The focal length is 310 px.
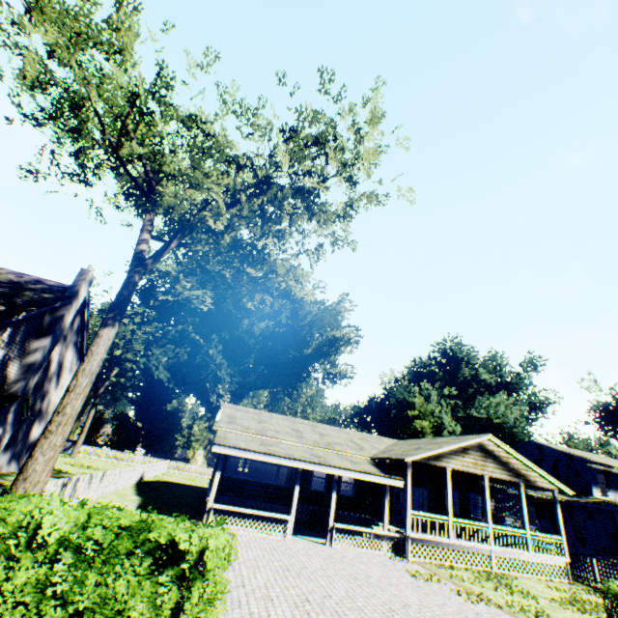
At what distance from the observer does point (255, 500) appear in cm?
1780

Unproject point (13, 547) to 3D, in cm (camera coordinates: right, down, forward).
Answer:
(-450, 363, 470)

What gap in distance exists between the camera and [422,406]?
45281 millimetres

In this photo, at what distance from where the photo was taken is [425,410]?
144 feet

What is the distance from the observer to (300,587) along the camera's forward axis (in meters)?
9.02

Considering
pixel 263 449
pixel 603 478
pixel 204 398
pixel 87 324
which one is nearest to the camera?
pixel 263 449

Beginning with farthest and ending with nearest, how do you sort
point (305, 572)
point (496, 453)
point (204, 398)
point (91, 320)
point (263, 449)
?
1. point (204, 398)
2. point (91, 320)
3. point (496, 453)
4. point (263, 449)
5. point (305, 572)

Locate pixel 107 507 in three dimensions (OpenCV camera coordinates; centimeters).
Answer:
(-385, 379, 590)

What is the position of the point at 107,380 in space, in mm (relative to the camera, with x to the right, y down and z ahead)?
(-24841, 8876, 38125)

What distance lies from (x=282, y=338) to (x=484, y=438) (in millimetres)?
36885

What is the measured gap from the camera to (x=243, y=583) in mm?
8523

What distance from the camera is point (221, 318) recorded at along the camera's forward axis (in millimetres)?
45938

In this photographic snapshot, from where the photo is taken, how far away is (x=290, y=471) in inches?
781

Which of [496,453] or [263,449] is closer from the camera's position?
[263,449]

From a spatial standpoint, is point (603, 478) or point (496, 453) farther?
point (603, 478)

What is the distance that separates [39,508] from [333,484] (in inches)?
545

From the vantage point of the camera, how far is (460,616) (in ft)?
29.8

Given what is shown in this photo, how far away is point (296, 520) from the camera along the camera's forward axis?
1902cm

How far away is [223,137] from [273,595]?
16.9 metres

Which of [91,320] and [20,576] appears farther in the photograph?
[91,320]

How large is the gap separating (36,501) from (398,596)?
34.6ft

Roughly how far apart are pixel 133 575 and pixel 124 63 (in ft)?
59.5

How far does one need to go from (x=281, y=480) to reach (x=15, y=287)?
2479 centimetres
